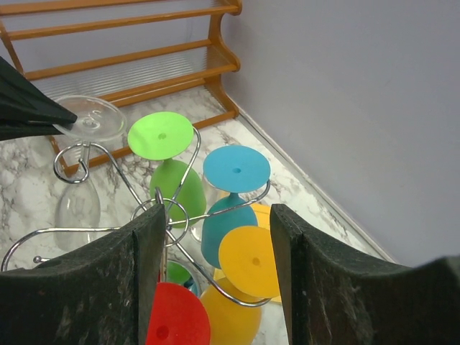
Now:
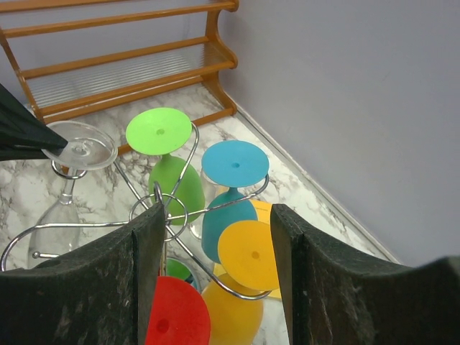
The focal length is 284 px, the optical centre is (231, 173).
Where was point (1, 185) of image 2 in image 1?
[4, 185]
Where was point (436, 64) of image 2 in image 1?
[439, 70]
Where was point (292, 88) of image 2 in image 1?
[294, 91]
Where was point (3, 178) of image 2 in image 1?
[6, 179]
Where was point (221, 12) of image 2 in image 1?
[224, 16]
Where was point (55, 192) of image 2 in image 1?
[57, 193]
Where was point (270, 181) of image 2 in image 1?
[271, 185]
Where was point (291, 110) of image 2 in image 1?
[293, 113]
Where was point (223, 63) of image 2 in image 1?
[226, 66]
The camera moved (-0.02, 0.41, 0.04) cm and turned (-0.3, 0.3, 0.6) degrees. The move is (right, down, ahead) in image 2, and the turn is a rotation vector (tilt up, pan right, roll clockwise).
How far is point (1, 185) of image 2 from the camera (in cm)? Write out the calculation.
Match in image 1: (4, 185)
Lens distortion: small
Corrected for the turn = (4, 185) rotated by (0.3, -0.3, -0.6) degrees = (2, 186)
Disparity in x = 2 - 1 = 1 px, too small to triangulate
Depth by eye ≈ 60.5 cm
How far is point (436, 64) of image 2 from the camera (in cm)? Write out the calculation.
Match in image 1: (439, 70)
Lens distortion: small
Corrected for the turn = (439, 70) rotated by (0.3, -0.3, -0.6) degrees = (436, 67)
Disparity in y = 67 - 64 = 3 px, too small to triangulate
Depth by eye ≈ 46.0 cm
